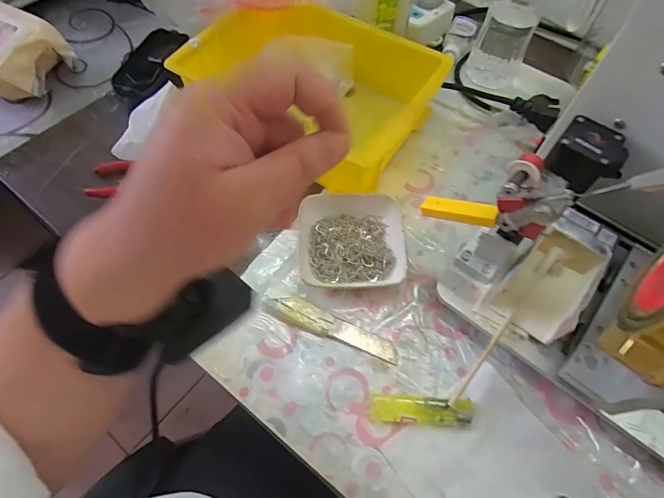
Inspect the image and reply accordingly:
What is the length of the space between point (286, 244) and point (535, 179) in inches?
8.67

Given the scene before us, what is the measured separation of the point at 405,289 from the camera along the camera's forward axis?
36.6 cm

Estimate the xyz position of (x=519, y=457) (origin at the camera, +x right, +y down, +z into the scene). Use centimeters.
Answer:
(14.1, 15.7, 30.1)

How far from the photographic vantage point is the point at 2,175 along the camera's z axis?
0.437 m

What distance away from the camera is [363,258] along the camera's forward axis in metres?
0.367

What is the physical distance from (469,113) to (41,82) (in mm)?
507

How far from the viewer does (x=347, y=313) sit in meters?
0.354

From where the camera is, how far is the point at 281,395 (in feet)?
1.050

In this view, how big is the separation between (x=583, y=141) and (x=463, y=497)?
280mm

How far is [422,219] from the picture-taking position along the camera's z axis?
1.332 ft

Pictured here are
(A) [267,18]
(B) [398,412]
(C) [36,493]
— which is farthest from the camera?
(A) [267,18]

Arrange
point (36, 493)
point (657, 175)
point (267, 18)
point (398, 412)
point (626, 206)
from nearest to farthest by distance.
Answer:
point (36, 493) < point (657, 175) < point (398, 412) < point (626, 206) < point (267, 18)

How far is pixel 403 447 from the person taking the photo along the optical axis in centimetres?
30.4

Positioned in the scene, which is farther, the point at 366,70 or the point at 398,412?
the point at 366,70

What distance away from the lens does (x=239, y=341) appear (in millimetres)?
337

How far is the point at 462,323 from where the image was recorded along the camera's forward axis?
35.1 centimetres

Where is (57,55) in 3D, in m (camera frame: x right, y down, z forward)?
(-0.331, -0.233, 0.483)

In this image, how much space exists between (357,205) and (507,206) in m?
0.162

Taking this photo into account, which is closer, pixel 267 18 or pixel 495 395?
pixel 495 395

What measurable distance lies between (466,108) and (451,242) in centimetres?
18.7

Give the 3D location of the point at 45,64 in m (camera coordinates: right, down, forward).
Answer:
(-0.338, -0.218, 0.473)

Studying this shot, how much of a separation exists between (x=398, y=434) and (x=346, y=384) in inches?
2.11

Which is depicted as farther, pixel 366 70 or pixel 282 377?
pixel 366 70
